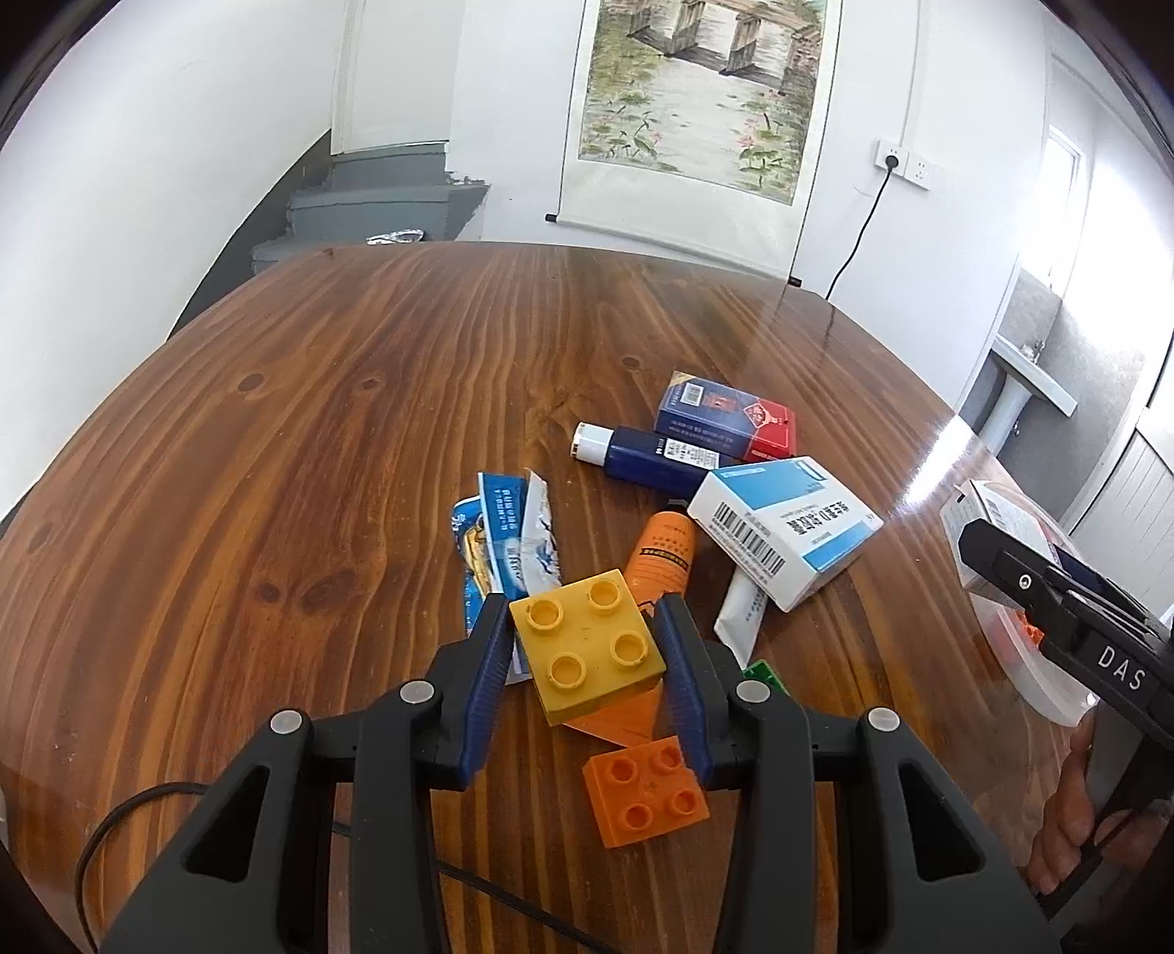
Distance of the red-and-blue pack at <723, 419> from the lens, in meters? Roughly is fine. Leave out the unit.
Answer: 0.27
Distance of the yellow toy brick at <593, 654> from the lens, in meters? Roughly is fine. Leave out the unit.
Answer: 0.10
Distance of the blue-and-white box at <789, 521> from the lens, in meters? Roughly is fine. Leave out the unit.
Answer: 0.17
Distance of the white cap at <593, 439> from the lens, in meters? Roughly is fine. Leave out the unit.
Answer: 0.24
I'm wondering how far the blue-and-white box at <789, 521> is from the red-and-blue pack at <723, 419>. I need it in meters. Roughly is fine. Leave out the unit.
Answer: 0.11
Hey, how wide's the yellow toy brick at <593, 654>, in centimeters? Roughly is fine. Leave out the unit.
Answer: 3
